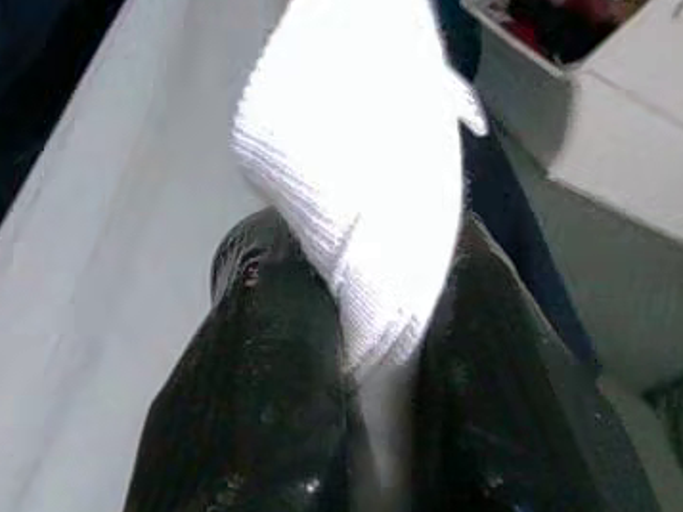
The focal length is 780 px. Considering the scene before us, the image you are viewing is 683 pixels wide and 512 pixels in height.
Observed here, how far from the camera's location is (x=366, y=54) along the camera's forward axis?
0.07 meters

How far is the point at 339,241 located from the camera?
0.216 ft

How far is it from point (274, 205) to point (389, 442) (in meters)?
0.02

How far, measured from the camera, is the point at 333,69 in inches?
2.66

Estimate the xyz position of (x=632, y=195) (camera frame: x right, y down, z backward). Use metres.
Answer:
(0.343, -0.073, -0.934)

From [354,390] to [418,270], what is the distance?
0.45 inches

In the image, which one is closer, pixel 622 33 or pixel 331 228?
pixel 331 228

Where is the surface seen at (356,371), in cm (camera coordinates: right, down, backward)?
(0.1, 1.0, -6.6)

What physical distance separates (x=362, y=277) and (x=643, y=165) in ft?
3.03

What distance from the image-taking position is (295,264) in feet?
0.22

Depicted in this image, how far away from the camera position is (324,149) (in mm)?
67

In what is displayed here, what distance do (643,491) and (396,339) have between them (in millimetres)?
21

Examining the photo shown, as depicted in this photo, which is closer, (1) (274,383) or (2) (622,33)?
(1) (274,383)

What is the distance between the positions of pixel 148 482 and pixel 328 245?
2.3cm

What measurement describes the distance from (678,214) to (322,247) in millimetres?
983

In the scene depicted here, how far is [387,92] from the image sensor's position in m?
0.07

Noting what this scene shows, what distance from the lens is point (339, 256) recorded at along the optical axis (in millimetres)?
66

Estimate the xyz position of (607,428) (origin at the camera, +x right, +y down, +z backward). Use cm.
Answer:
(2.0, 1.3, -6.2)

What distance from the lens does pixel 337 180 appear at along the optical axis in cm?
6.7

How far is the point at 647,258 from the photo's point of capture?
36.63 inches
